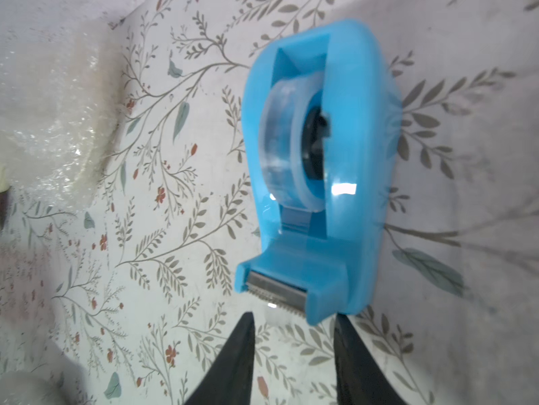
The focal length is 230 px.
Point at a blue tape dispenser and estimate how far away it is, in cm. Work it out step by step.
Location: (322, 100)
Endpoints: (312, 324), (325, 26)
Size in the image = √((325 - 312)² + (324 - 26)²) = 298 px
Actual size ≈ 9.0 cm
Depth = focal length · actual size / size in the image = 230 · 9.0 / 298 = 6.9 cm
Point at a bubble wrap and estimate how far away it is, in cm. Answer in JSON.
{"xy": [45, 97], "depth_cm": 20.7}
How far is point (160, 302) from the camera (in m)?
0.18
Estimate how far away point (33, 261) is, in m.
0.35
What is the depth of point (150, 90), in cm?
21.1
